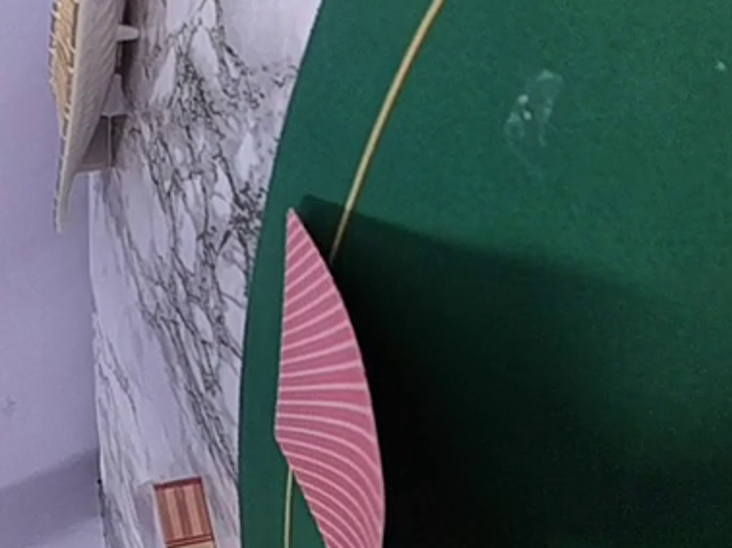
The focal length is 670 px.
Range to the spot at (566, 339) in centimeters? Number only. 8.1
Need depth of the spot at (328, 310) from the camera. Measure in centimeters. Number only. 12.3
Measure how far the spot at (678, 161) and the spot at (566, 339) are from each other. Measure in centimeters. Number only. 2.7
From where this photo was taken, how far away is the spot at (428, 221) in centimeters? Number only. 10.5
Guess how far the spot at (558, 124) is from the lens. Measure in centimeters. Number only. 8.0
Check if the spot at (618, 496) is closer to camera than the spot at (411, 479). yes
